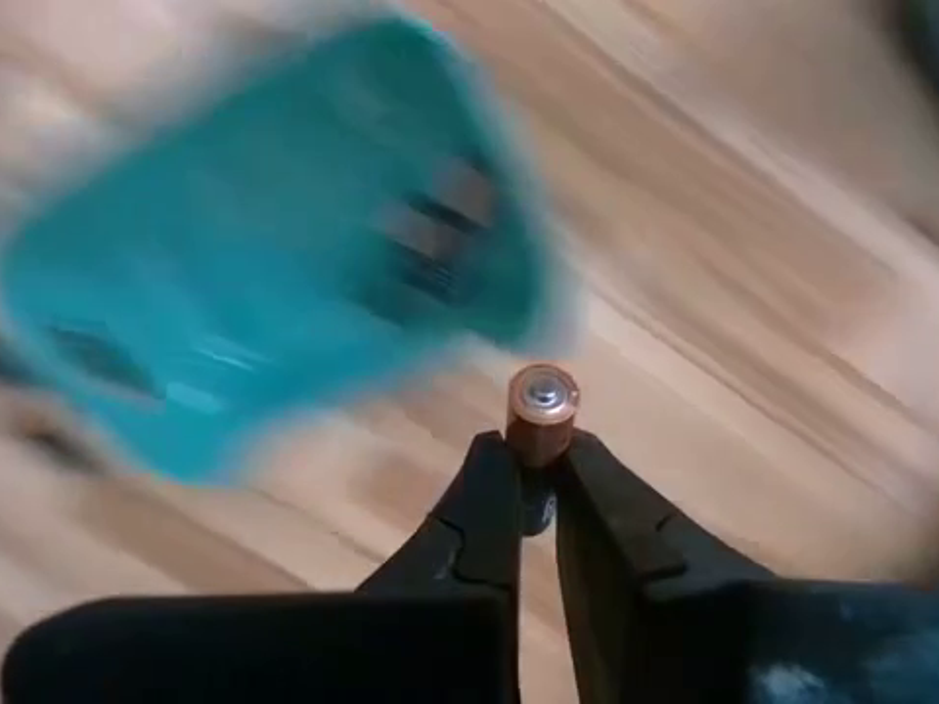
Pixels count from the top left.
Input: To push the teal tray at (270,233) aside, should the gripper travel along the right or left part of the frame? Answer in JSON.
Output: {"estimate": "left"}
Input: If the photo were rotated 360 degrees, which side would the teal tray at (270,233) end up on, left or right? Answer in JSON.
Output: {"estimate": "left"}
